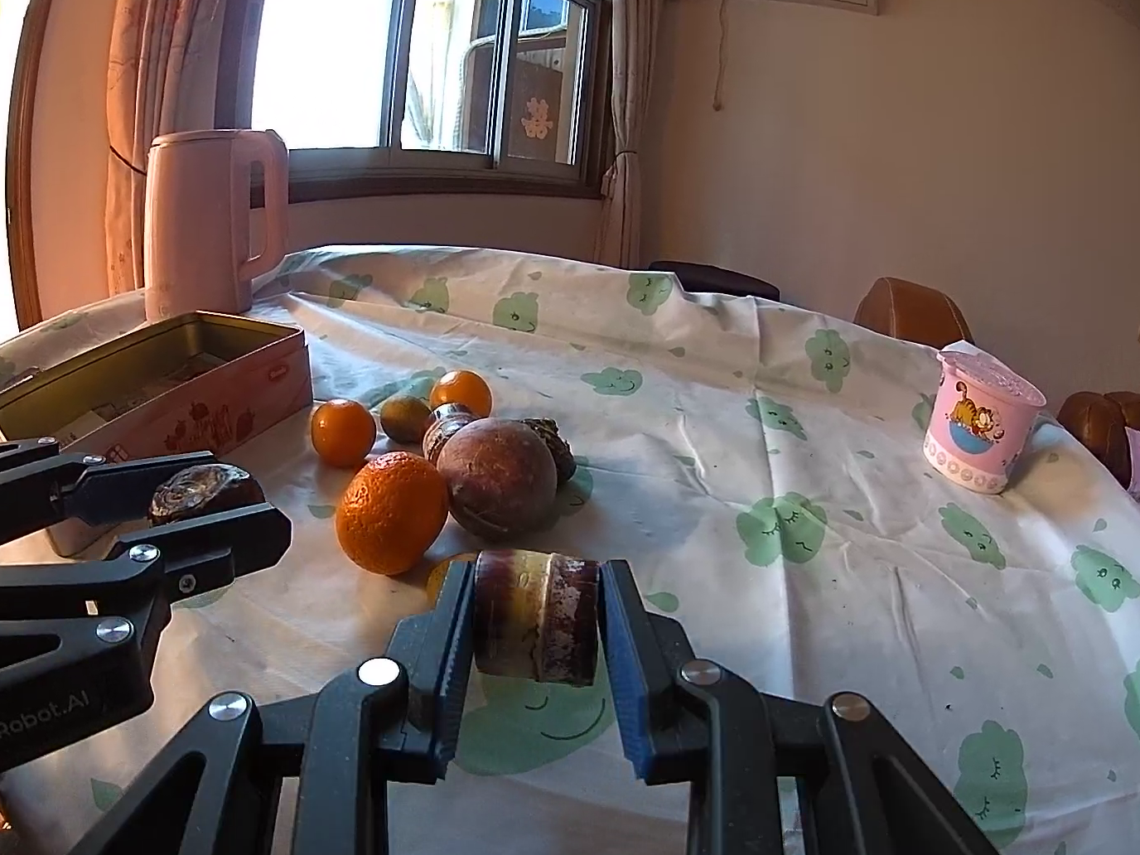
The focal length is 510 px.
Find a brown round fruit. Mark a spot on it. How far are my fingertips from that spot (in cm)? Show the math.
Where the fingertips would meet: at (537, 582), depth ≈ 12.9 cm
Brown round fruit: at (497, 467), depth ≈ 18.9 cm
Ahead = object depth − fingertip depth = 18.9 − 12.9 = 6.0 cm
Right of the fingertips ≈ -1.4 cm
Down from the fingertips ≈ -2.7 cm
Distance = √(ahead² + right² + down²) = √(6.0² + (-1.4)² + (-2.7)²) = 6.7 cm
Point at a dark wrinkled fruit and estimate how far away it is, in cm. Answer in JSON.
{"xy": [217, 486], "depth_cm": 12.3}
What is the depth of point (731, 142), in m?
2.05
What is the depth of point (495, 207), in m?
1.76
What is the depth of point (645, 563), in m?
0.20
